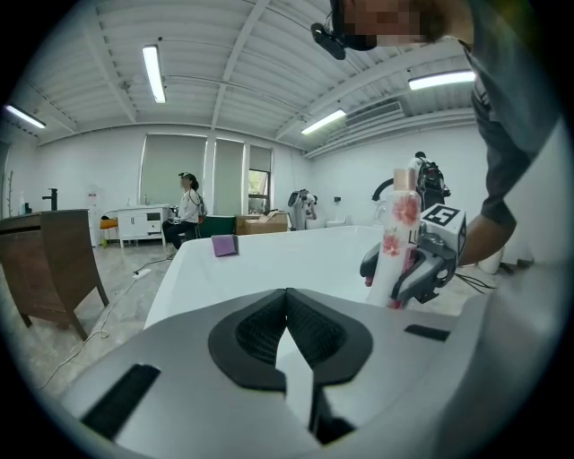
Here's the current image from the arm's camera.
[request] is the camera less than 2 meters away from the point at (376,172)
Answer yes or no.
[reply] no
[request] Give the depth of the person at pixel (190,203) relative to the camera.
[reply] around 1.73 meters
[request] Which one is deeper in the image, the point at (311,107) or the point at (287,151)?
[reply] the point at (287,151)
